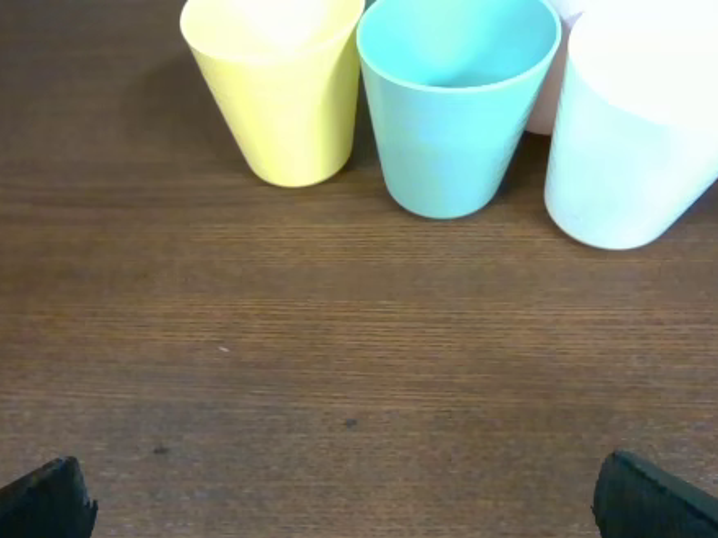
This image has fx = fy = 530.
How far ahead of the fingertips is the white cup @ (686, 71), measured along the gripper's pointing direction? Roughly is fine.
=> 14 cm
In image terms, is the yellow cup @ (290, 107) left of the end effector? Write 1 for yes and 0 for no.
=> 1
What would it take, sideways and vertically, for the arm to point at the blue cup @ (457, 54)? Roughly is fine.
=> Right: 5 cm, up: 6 cm
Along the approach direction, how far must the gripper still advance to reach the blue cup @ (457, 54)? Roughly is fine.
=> 20 cm
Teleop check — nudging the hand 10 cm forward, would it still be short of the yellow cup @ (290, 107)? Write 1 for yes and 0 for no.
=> 1
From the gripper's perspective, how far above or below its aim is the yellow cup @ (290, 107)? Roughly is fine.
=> Up: 4 cm
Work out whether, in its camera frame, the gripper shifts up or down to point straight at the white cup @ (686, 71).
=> Up
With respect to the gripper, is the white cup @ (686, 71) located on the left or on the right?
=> Right
